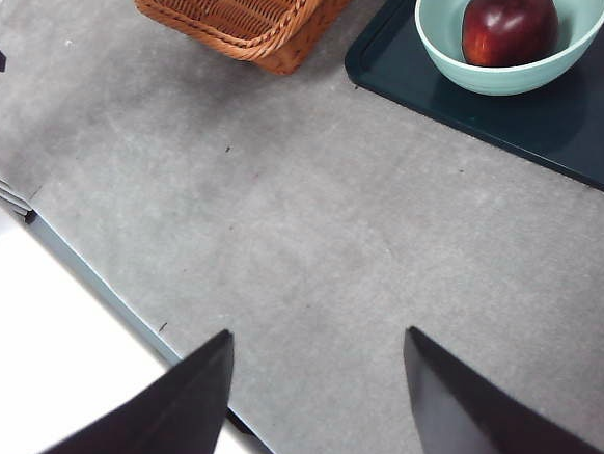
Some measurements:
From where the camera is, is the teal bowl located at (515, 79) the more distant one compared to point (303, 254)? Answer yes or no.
no
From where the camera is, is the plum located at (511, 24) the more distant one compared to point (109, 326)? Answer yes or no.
no
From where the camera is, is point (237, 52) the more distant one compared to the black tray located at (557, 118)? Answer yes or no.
yes
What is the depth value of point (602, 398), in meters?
0.247 m
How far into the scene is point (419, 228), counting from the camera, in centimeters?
32.0 cm
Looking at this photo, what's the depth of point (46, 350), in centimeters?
39.1 cm
